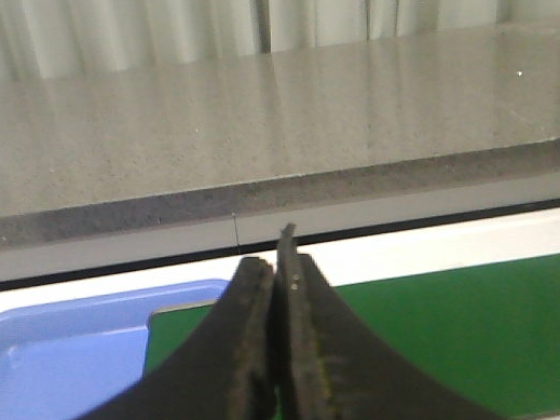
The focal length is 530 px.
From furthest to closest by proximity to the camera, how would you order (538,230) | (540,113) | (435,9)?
(435,9), (540,113), (538,230)

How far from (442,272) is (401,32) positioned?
89.8 cm

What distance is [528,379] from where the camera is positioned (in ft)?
1.178

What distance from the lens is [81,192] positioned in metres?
0.621

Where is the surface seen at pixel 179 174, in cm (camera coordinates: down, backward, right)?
(-4.4, -64.3, -12.3)

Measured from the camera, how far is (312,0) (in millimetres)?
1169

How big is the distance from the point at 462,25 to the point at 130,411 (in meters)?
1.346

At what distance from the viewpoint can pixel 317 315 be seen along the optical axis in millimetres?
90

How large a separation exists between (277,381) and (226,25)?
1.172m

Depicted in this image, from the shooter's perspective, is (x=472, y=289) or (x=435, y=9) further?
(x=435, y=9)

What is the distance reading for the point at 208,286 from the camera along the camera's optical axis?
0.543m

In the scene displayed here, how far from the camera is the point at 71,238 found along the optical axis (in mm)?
610

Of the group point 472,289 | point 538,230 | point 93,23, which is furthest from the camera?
point 93,23

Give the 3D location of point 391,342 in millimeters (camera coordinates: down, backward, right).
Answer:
(97, -400, 81)

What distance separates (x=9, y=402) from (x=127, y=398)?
0.483 meters

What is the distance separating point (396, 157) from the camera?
0.623m

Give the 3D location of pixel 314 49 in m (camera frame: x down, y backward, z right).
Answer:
(-0.368, -1.188, 0.079)

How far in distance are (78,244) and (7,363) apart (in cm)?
14.6

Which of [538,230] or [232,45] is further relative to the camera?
[232,45]

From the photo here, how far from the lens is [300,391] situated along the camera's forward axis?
7.8cm

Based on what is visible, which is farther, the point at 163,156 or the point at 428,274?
the point at 163,156

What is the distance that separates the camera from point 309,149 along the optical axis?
67.4 cm

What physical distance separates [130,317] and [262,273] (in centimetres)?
46.6
